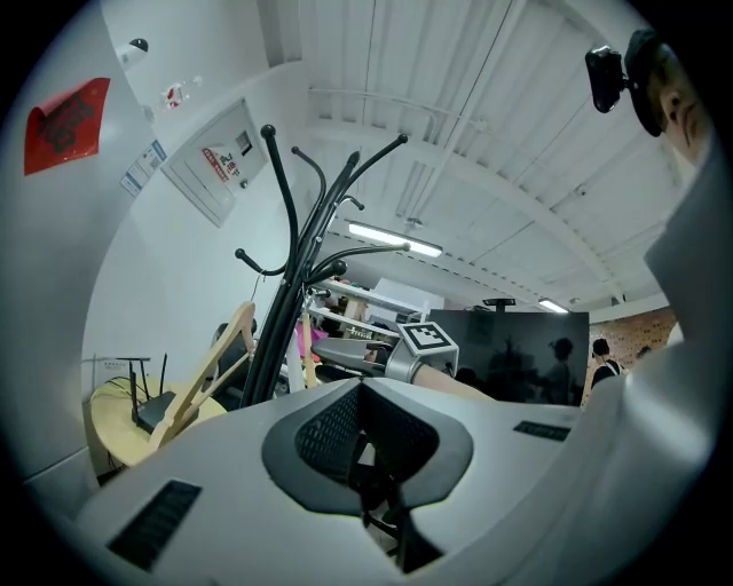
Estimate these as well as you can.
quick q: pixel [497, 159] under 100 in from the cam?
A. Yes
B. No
A.
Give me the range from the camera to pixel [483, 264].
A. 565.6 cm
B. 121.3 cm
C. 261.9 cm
C.
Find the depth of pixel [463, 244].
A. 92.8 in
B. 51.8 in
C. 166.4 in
A.
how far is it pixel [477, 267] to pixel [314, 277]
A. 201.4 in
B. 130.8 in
B.
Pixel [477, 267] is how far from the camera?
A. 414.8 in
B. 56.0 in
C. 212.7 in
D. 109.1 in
D.
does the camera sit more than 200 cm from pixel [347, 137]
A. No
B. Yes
A.
